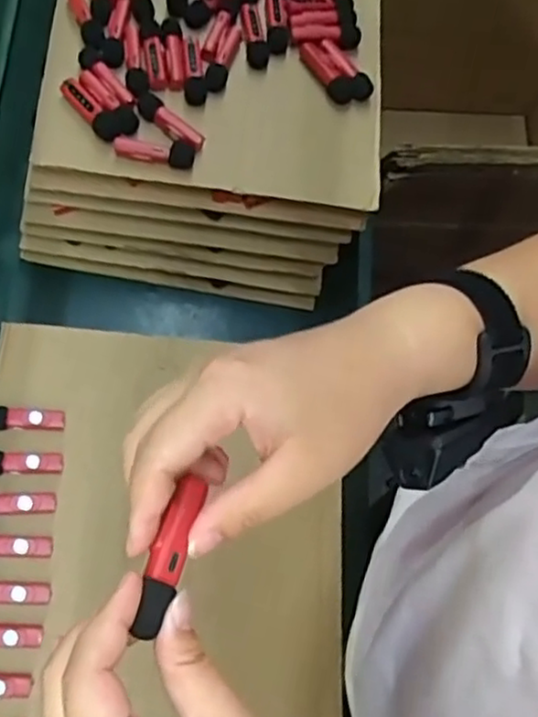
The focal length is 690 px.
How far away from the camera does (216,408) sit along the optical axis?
260 millimetres

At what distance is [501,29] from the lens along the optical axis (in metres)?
1.09

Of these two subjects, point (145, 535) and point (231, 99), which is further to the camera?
point (231, 99)

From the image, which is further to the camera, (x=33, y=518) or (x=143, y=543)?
(x=33, y=518)

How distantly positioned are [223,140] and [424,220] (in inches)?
19.98

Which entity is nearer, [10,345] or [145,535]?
[145,535]

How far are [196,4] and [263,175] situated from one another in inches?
7.03

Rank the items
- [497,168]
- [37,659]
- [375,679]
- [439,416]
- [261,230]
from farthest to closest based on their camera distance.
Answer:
1. [497,168]
2. [261,230]
3. [37,659]
4. [375,679]
5. [439,416]

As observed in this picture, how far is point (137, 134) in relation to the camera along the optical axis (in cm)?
58.3

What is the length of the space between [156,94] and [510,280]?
1.225ft

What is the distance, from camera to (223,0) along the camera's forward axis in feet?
2.07

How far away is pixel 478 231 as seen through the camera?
3.478 feet

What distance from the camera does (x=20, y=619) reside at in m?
0.49

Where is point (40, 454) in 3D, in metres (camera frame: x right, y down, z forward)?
(-0.186, 0.078, 0.531)

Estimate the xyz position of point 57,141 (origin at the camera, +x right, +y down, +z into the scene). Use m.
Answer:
(-0.179, -0.179, 0.560)

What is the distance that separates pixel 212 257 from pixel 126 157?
13.1 centimetres

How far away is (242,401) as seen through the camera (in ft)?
0.85

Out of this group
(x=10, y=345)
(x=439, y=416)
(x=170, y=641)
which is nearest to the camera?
(x=170, y=641)

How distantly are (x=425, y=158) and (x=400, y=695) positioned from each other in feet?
2.19

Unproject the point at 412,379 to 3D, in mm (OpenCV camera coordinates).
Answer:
(58, 10, 298)

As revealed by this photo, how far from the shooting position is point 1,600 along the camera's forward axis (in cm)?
49.2

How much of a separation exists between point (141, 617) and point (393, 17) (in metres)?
1.04

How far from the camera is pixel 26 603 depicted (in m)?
0.50
